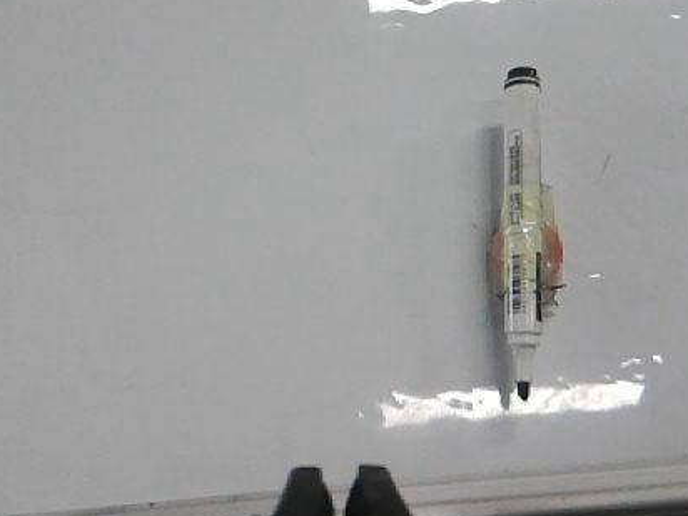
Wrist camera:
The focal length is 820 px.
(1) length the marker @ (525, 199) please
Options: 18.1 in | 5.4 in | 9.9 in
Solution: 5.4 in
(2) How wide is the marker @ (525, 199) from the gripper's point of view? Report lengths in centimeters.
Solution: 1.6 cm
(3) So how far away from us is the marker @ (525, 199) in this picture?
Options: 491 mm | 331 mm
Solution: 331 mm
